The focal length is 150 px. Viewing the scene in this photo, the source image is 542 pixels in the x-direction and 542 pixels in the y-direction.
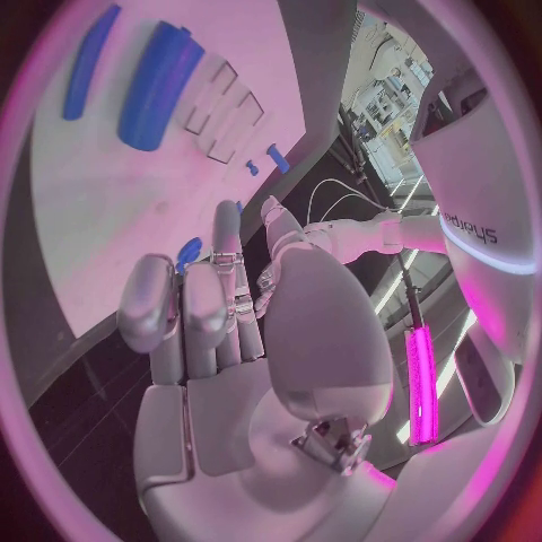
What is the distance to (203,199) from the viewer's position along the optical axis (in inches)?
8.58

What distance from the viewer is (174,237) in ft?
0.74

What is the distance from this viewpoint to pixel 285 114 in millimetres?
190

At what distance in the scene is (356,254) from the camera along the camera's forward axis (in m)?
0.40

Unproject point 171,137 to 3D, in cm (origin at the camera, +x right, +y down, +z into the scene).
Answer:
(-8.3, -9.4, 9.9)

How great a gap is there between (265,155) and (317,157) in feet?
1.49

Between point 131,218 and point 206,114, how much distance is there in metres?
0.11

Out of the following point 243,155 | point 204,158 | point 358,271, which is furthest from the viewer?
point 358,271

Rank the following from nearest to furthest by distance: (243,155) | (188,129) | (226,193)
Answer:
1. (188,129)
2. (243,155)
3. (226,193)

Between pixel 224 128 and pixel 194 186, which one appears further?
pixel 194 186

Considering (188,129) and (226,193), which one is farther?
(226,193)

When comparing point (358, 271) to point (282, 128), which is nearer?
point (282, 128)

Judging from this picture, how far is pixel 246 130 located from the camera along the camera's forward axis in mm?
142

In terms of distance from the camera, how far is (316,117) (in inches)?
10.63

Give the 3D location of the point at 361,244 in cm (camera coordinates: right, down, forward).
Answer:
(28.3, -6.2, 39.4)

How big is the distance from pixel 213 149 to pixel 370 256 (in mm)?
1178

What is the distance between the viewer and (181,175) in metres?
0.14

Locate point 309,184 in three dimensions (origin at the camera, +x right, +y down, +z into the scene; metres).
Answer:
(0.223, -0.348, 0.703)

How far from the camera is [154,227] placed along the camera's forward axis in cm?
16.4

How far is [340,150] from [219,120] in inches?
29.33

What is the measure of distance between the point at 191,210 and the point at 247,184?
13.1cm

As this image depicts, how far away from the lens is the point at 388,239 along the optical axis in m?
0.39

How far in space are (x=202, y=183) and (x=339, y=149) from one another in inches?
28.75
